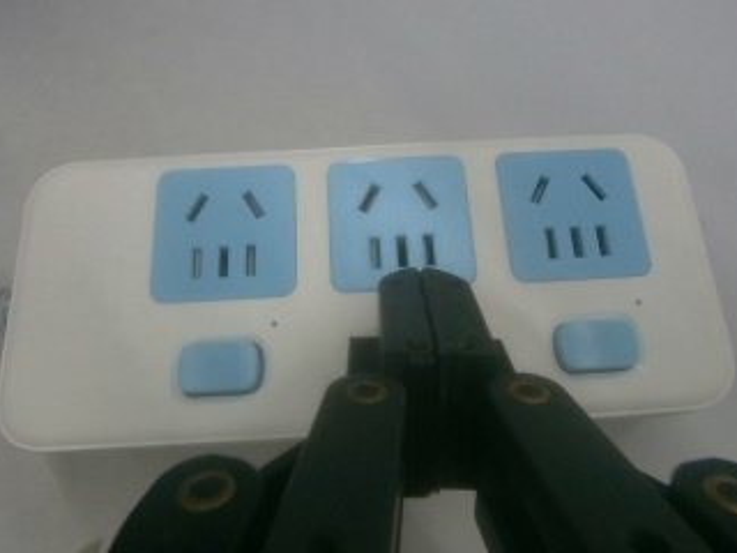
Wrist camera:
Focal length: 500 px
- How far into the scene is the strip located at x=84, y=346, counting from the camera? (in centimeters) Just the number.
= 11.2
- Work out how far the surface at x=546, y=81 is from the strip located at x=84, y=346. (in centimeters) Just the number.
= 15.9
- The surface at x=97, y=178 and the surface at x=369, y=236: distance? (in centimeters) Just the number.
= 7.0
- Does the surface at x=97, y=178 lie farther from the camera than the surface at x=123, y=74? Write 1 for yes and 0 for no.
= 0
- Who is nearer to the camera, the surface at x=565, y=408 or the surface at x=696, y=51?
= surface at x=565, y=408
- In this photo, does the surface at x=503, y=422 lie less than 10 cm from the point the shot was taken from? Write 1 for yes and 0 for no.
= 1
